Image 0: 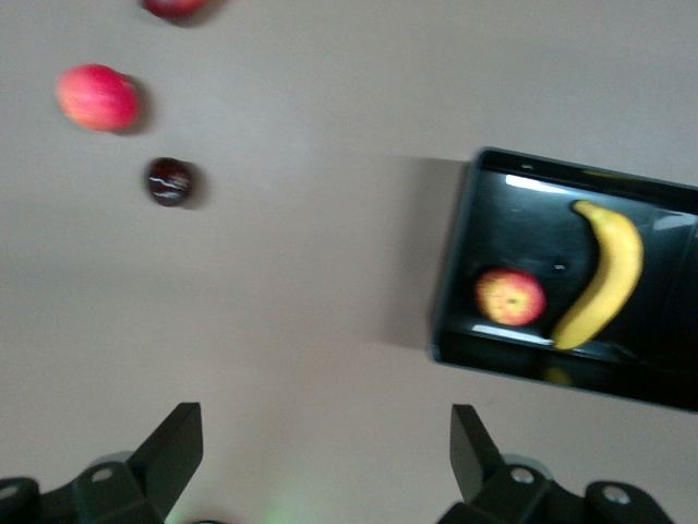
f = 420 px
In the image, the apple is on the right.
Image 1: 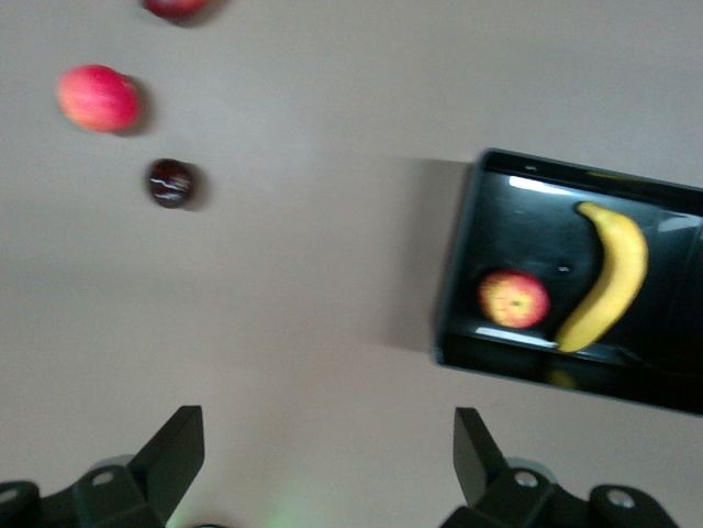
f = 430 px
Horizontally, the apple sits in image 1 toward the right.
